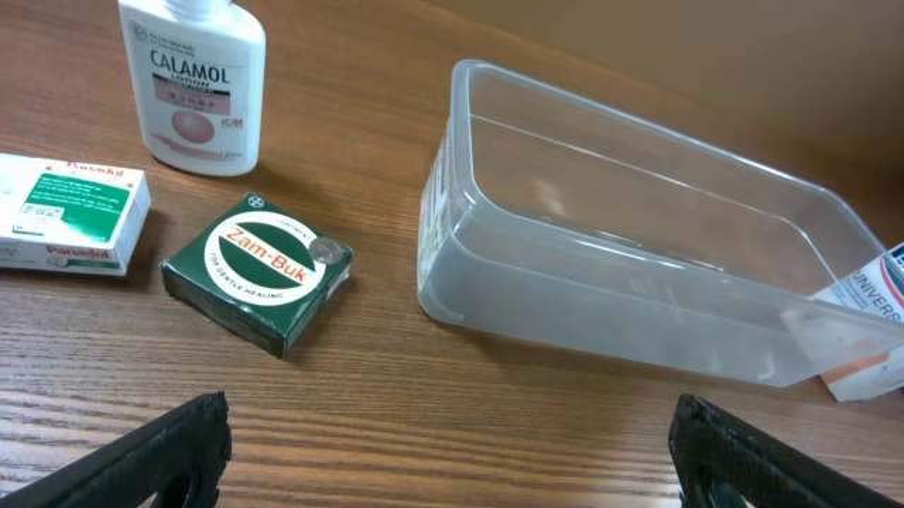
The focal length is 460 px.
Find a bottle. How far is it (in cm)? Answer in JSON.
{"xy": [195, 40], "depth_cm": 20.7}
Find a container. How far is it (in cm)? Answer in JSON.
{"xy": [613, 284], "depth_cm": 22.8}
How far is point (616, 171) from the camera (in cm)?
32.6
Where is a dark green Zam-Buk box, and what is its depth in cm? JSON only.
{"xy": [259, 273], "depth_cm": 21.6}
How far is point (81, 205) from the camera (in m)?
0.201
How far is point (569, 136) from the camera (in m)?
0.300
